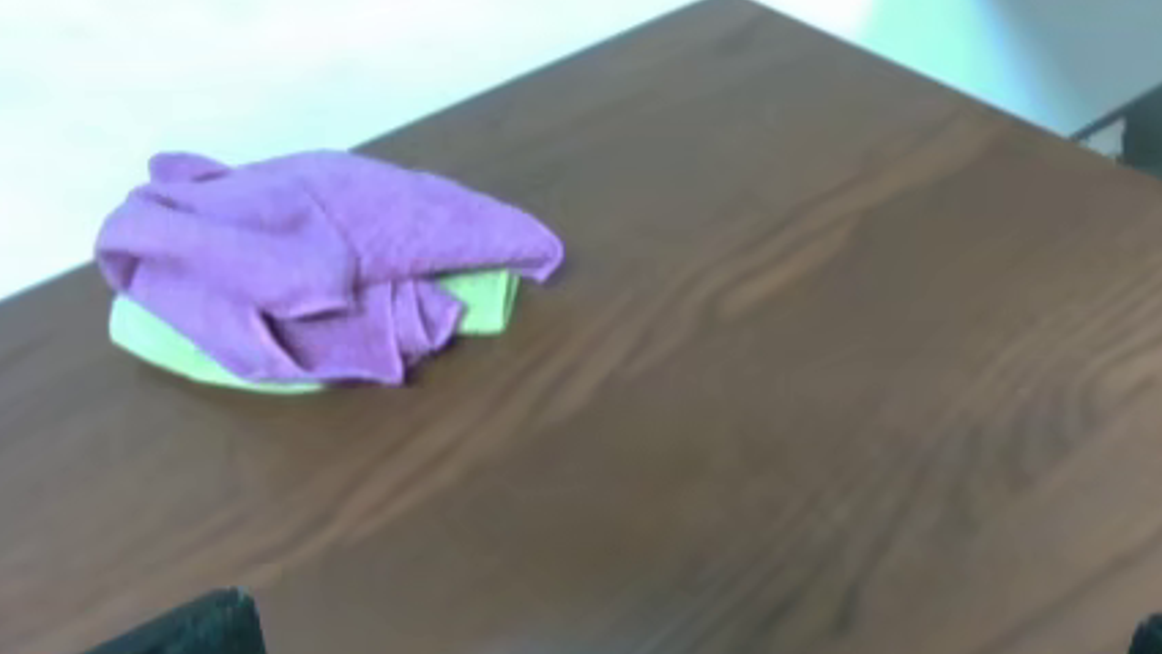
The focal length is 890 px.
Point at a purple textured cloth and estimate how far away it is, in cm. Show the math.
Pixel: (280, 255)
Opposite edges: (99, 261), (550, 271)
Size in pixels = sqrt((550 - 99)^2 + (271 - 261)^2) = 451 px
Actual size: about 22.9 cm
Distance from the camera = focal length * actual size / size in pixels = 890 * 22.9 / 451 = 45.2 cm
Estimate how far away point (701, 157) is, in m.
0.61
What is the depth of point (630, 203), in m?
0.58
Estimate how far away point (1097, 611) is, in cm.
35.1
